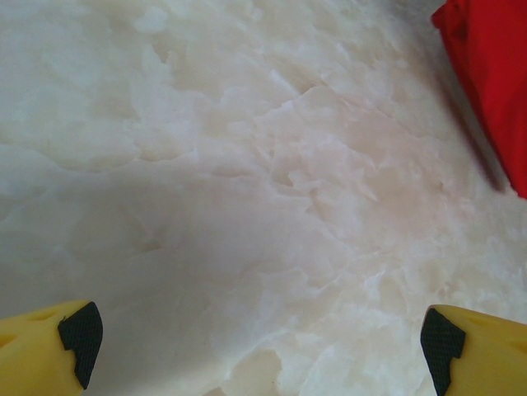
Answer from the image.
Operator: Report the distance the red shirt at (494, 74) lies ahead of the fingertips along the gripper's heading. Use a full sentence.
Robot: The fingertips would come level with the red shirt at (494, 74) after a forward move of 218 millimetres.
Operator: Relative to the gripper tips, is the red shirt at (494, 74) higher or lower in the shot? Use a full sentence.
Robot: The red shirt at (494, 74) is higher in the shot.
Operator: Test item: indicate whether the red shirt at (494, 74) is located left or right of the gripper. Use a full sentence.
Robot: The side of the gripper that the red shirt at (494, 74) is on is the right.
